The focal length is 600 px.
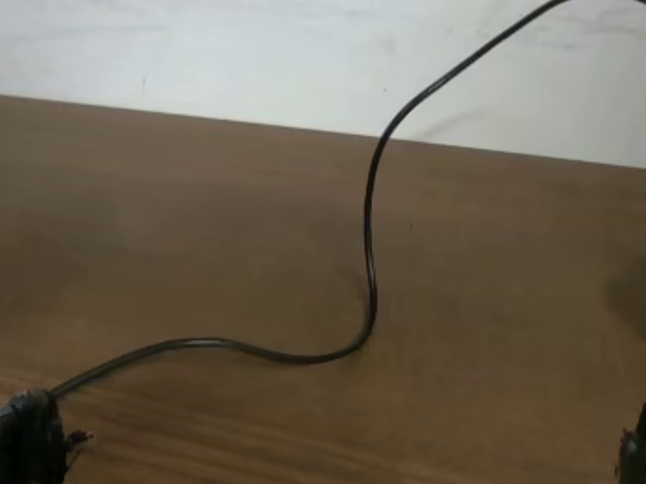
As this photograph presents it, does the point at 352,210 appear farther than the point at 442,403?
Yes

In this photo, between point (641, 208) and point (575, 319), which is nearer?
point (575, 319)

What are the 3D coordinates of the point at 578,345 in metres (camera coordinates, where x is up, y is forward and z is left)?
(-0.063, 0.361, -0.156)

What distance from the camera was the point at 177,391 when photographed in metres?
0.327

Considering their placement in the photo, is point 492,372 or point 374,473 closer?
point 374,473

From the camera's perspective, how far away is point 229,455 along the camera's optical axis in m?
0.293

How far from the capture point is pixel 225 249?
0.440 m

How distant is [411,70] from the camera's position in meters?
0.577

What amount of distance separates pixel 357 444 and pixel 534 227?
0.855ft

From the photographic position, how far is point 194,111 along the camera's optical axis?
65.4 centimetres

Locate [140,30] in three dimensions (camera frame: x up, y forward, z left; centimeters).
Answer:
(22.1, 61.8, 18.9)

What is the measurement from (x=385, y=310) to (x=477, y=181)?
0.211m

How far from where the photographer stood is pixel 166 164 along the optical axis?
555mm

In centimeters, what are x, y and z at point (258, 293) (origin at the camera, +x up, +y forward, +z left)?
(-3.3, 39.9, 4.2)

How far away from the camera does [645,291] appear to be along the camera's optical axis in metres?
0.407

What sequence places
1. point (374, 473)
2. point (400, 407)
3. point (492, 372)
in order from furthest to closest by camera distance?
point (492, 372)
point (400, 407)
point (374, 473)

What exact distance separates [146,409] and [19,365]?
0.082 meters

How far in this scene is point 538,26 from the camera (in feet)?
1.735

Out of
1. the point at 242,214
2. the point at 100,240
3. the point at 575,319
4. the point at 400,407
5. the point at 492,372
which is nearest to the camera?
the point at 400,407

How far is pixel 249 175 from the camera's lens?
1.776 ft

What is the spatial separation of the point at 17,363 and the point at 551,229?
0.386 meters

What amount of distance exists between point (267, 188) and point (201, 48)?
196mm

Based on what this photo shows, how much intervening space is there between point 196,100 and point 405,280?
353 mm
